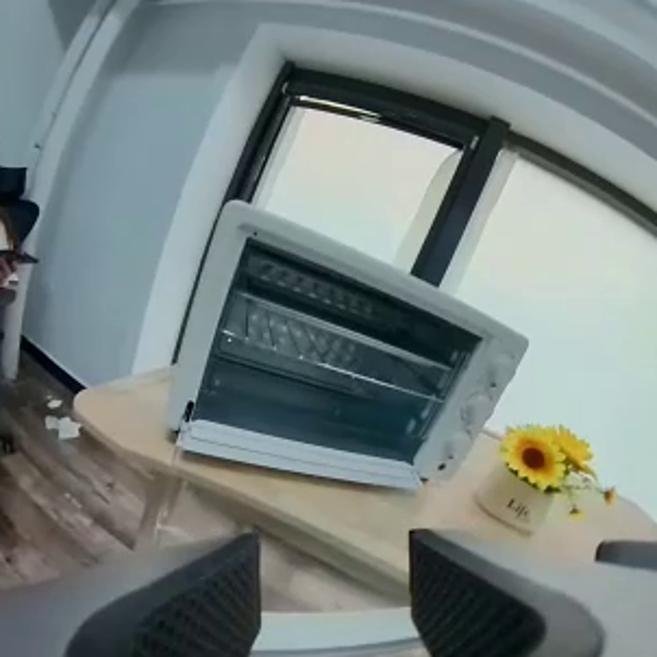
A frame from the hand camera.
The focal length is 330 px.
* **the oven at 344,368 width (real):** 255 millimetres
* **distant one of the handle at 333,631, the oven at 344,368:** the oven
